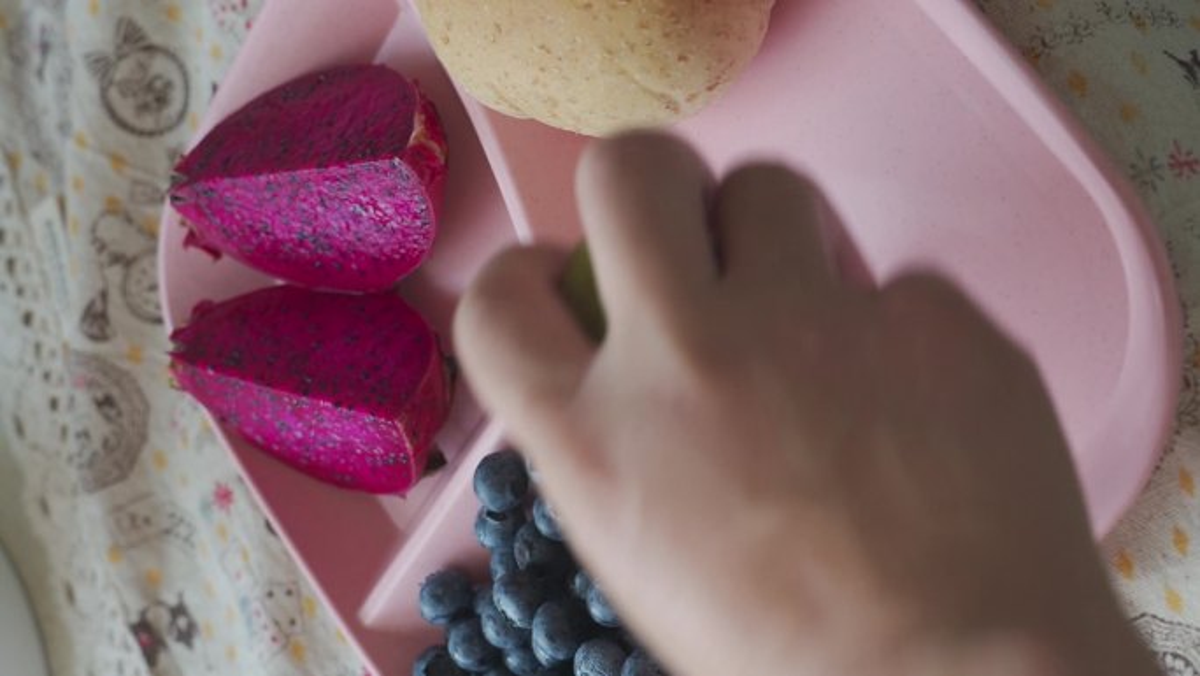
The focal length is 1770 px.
Depth of the dragon fruit slice at x=321, y=381 from the viewer? [centimetres]
44 cm
Find the true width of the dragon fruit slice at x=321, y=381. [centimetres]
4 cm
If you measured the dragon fruit slice at x=321, y=381 with a tape, what would you get along its longest side? [centimetres]
7 cm
